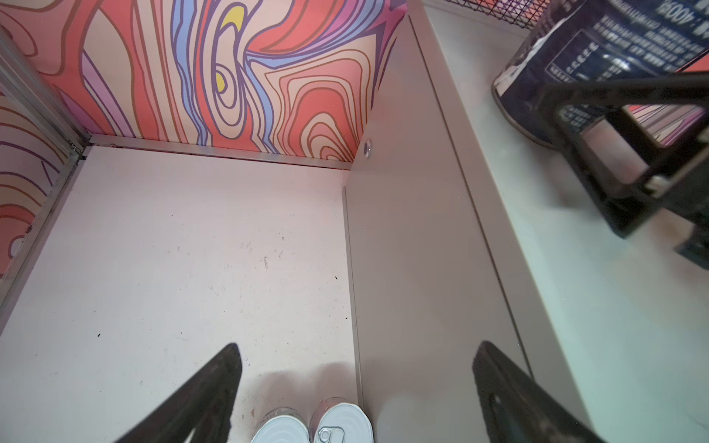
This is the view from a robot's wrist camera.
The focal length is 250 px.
lateral move to align with the navy can:
12.3 cm right
Aim at the navy can image vertical direction:
up
